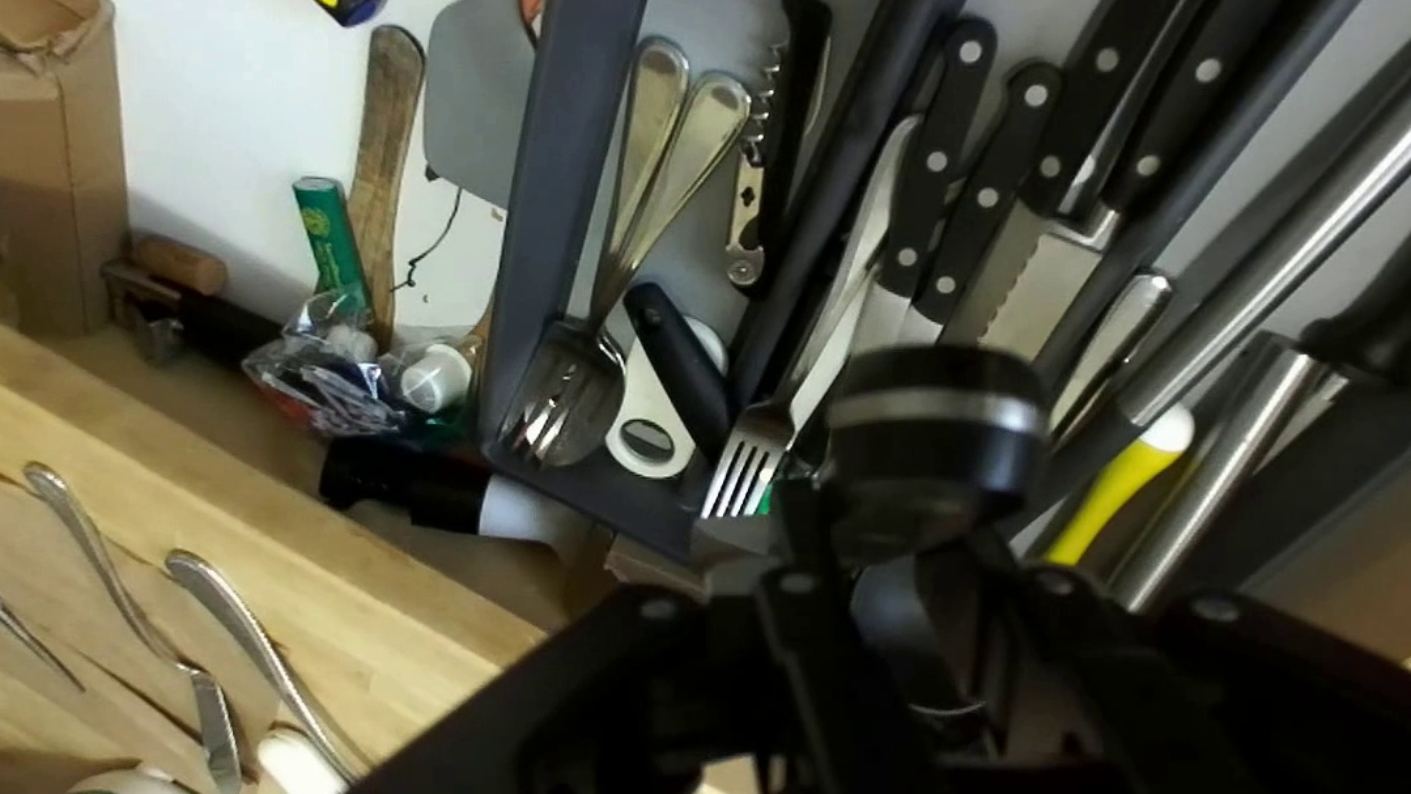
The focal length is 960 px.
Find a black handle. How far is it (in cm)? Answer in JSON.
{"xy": [1035, 83], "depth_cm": 33.1}
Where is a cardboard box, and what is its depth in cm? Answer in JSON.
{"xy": [41, 11], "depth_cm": 46.5}
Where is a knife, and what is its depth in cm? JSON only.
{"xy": [930, 168], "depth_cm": 35.5}
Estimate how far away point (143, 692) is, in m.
0.479
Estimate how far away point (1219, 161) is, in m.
0.311
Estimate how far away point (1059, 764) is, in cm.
9.7
